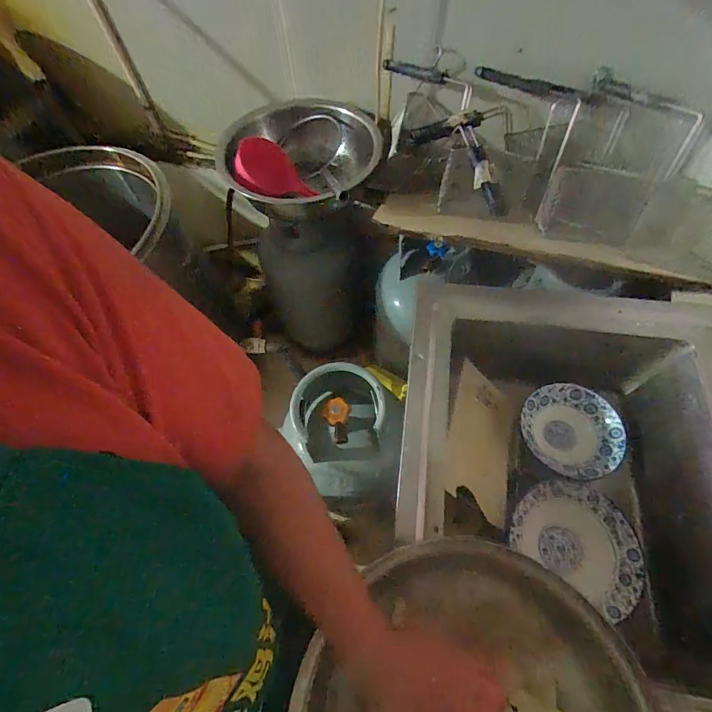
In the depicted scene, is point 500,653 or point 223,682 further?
point 500,653

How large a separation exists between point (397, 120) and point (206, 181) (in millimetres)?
766

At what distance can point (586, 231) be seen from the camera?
0.873 meters

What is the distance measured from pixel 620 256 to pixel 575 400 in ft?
0.993

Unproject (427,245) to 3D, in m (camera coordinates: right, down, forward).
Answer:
(0.176, -0.274, 0.960)

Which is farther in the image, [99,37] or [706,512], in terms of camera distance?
[99,37]

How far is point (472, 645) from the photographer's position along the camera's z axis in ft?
1.478

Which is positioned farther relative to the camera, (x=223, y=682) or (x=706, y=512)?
(x=706, y=512)

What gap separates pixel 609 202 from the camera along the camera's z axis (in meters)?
0.840

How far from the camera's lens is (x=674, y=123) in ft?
2.574

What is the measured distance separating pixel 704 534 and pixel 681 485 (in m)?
0.079

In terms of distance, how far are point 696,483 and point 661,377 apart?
188 millimetres

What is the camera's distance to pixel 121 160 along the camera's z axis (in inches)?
37.34

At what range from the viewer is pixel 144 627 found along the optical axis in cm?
20.5

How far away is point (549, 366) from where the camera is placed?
818mm

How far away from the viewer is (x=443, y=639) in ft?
1.491

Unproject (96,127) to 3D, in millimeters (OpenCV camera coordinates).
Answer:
(-910, -801, 1362)

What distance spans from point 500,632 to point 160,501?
45.1 cm

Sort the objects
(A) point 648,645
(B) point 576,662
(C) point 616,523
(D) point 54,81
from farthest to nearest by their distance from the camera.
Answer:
(D) point 54,81 > (C) point 616,523 > (A) point 648,645 > (B) point 576,662

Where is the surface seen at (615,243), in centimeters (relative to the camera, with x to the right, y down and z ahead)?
(56.6, -24.7, 84.8)

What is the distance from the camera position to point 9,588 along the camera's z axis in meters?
0.147

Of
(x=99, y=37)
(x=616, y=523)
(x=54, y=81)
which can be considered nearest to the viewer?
(x=616, y=523)

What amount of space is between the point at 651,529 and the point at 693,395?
24.8 centimetres
